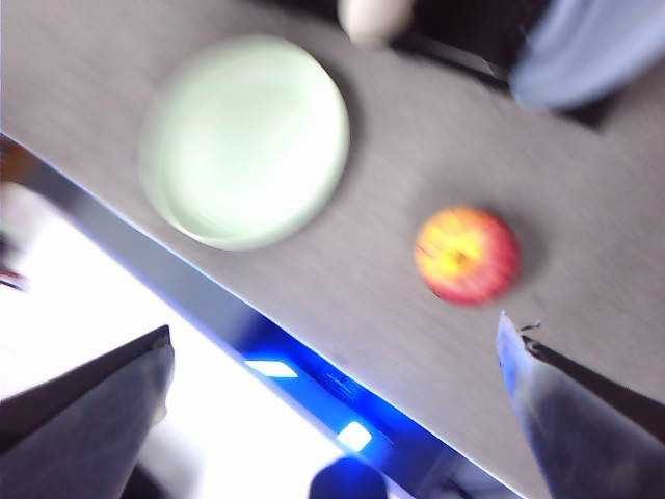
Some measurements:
[INFO] closest between the spot at column 229, row 472 and the spot at column 74, row 402: spot at column 74, row 402
[INFO] closest between the spot at column 67, row 439 and the spot at column 486, row 55: spot at column 67, row 439
[INFO] closest between the spot at column 403, row 49 and the spot at column 6, row 133: spot at column 403, row 49
